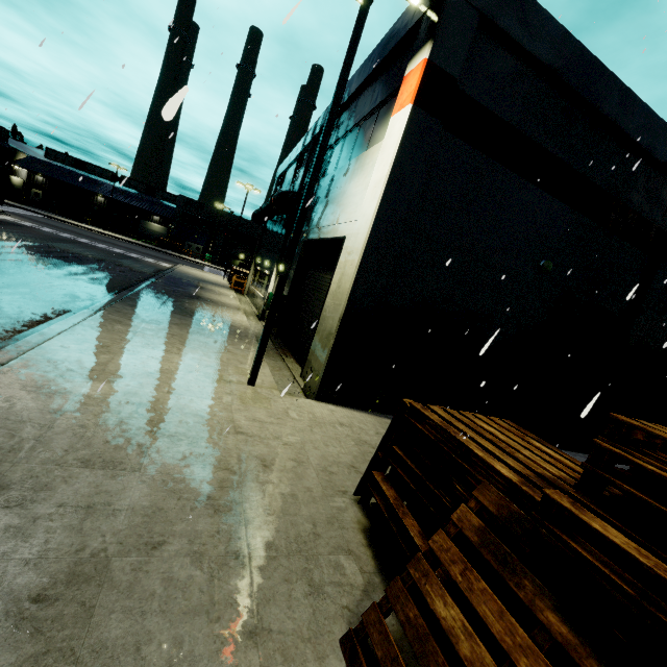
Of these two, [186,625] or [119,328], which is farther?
[119,328]

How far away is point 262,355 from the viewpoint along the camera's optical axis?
8.12m

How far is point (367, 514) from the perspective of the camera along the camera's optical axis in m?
4.60

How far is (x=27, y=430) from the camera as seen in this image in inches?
167

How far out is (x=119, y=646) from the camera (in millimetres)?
2418

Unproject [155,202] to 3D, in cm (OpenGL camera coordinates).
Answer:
(-3430, 2525, -6438)

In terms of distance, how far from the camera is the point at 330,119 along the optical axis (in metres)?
7.37

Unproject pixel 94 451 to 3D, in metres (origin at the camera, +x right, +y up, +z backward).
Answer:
(-3.06, -1.51, -4.27)

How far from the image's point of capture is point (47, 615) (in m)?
2.46

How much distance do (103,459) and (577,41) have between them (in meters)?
13.7

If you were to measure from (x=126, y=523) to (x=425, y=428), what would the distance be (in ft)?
11.2

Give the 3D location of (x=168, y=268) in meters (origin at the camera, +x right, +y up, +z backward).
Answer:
(-15.13, 5.97, -30.55)

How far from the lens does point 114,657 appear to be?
7.72 feet

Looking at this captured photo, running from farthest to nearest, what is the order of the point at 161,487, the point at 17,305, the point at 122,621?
the point at 17,305 → the point at 161,487 → the point at 122,621

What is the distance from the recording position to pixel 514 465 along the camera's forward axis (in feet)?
10.8

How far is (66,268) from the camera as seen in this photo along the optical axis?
16.2 m

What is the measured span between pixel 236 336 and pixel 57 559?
10153 millimetres

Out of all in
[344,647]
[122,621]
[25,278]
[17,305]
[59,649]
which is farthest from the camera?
[25,278]

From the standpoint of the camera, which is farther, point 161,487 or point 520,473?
point 161,487

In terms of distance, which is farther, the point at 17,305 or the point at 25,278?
the point at 25,278

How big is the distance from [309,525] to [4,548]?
2.90 meters

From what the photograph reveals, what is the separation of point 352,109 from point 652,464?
14.2 meters

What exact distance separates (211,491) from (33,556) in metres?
1.73
